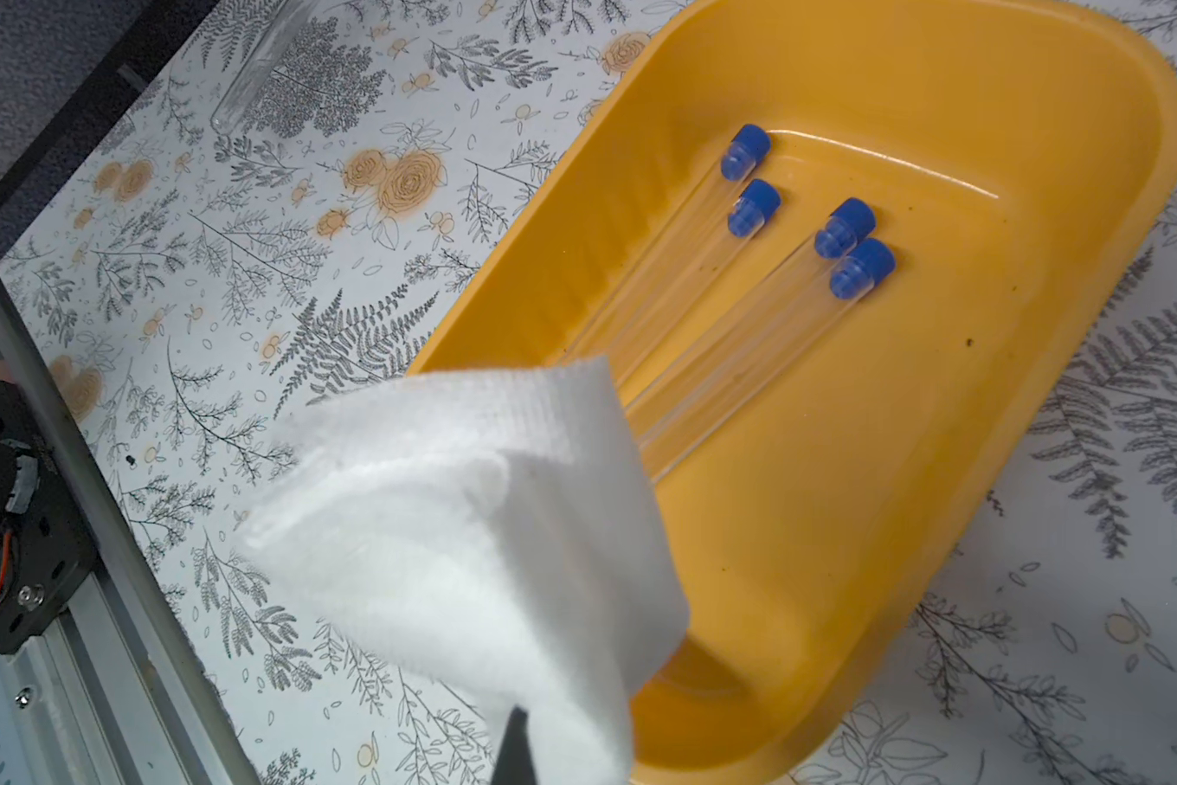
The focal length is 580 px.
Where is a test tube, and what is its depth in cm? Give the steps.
Position in the image: (744, 350)
Endpoints: (724, 315), (778, 374)
Size in the image = sqrt((778 - 724)**2 + (374 - 315)**2) = 80 px
Actual size ~ 3.1 cm
Distance = focal length * actual size / size in the image = 580 * 3.1 / 80 = 22.5 cm
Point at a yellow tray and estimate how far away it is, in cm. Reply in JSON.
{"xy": [987, 109], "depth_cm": 20.3}
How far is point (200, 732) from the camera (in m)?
0.27
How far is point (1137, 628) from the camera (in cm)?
16.8
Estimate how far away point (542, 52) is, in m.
0.34
